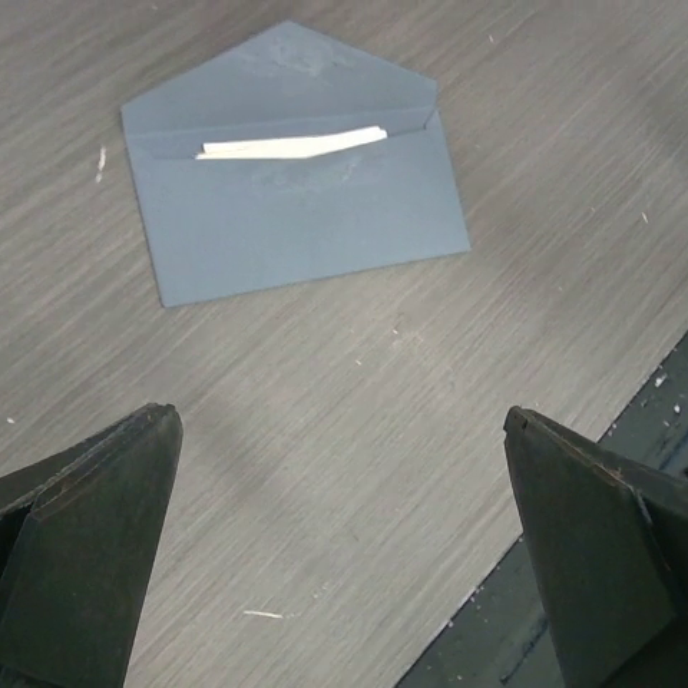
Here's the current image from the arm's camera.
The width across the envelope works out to 8.7 inches.
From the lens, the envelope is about 14.3 inches away.
